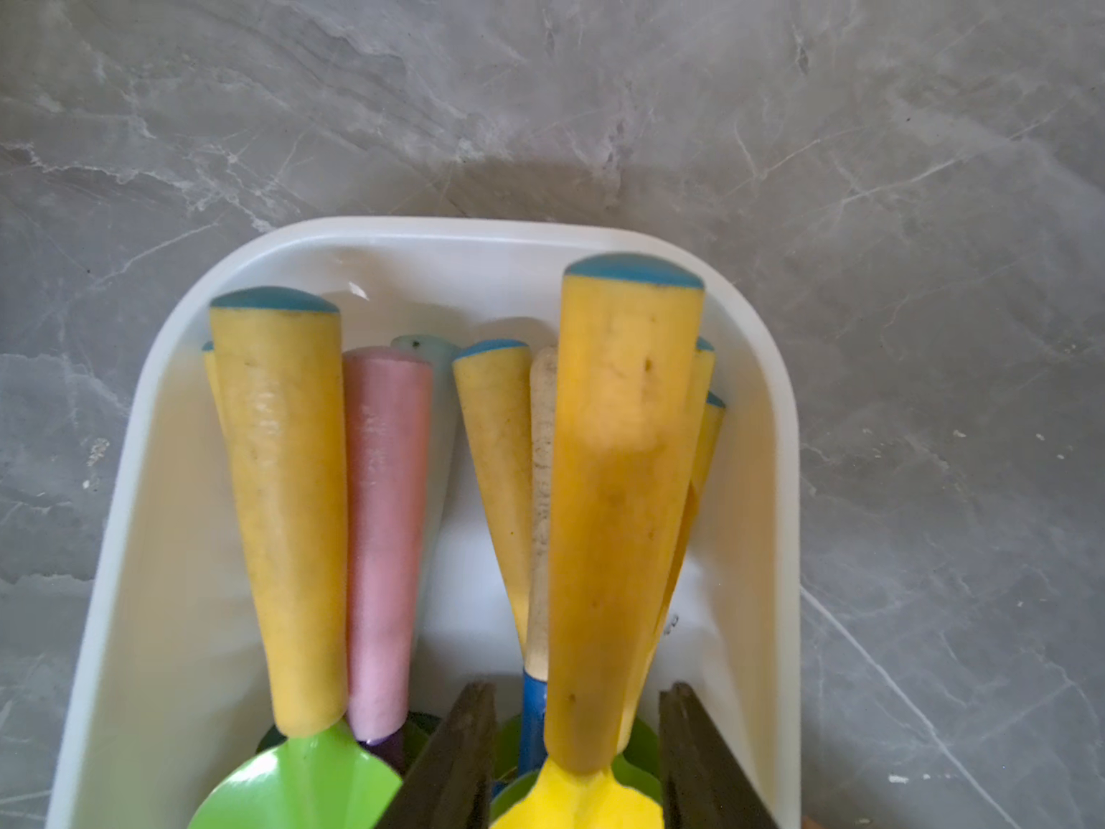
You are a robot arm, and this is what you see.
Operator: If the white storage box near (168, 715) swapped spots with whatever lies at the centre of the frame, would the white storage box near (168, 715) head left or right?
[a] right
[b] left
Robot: [a]
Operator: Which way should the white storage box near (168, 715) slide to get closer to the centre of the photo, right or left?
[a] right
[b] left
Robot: [a]
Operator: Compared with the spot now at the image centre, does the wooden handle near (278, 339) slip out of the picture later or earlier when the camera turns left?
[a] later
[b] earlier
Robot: [a]
